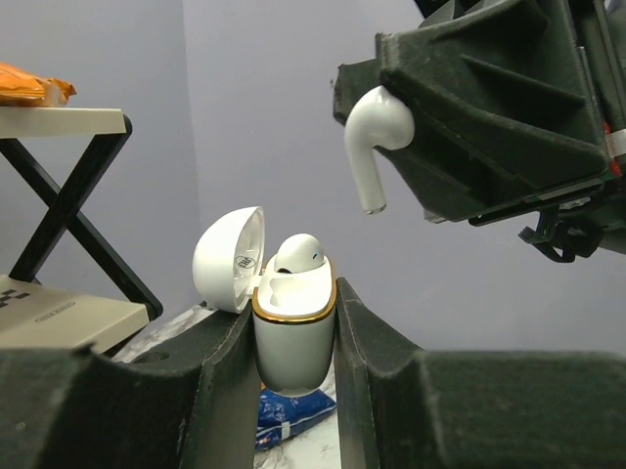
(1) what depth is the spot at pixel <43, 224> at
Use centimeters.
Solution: 44.4
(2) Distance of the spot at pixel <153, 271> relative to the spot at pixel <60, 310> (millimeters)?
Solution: 391
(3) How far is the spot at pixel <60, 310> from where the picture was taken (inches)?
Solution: 16.1
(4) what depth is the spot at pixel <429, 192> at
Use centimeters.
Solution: 13.1
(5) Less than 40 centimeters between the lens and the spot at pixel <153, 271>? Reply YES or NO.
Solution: NO
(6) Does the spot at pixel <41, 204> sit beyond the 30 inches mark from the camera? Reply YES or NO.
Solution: NO
